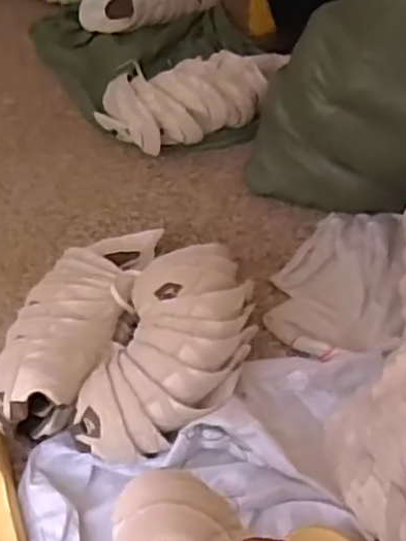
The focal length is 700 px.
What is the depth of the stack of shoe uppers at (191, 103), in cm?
148.9
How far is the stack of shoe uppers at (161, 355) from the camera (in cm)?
101.5
